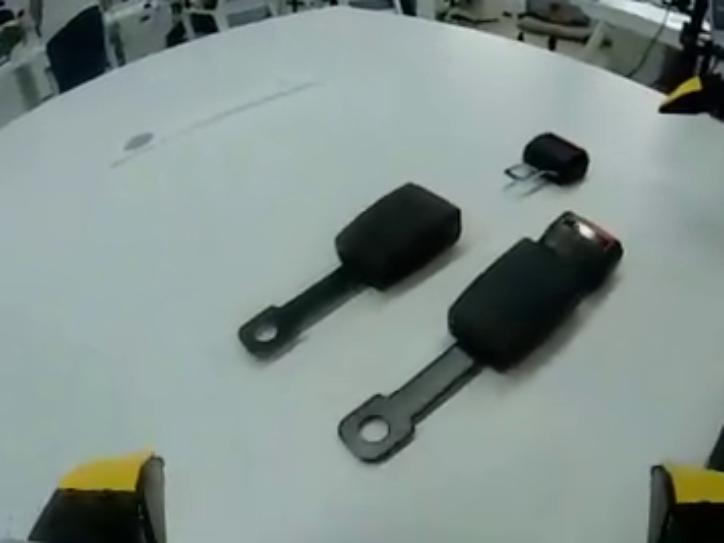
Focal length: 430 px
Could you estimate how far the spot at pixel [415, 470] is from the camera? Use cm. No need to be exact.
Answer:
about 18 centimetres
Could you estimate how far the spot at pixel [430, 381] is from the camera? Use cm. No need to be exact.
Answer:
about 21 centimetres
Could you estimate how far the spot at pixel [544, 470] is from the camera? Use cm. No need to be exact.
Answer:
about 17 centimetres
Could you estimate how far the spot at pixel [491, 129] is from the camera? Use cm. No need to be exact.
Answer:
about 41 centimetres
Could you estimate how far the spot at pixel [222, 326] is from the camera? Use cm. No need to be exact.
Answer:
about 24 centimetres
